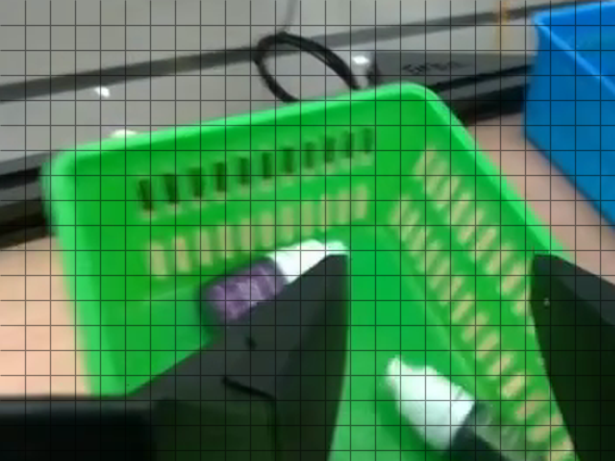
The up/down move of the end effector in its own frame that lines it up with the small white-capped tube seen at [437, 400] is 0.056 m down.
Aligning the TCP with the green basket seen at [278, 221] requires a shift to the left.
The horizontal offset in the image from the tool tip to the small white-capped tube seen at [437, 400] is 0.004 m right.
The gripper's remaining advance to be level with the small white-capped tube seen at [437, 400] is 0.028 m.
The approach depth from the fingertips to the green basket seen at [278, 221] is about 0.071 m.
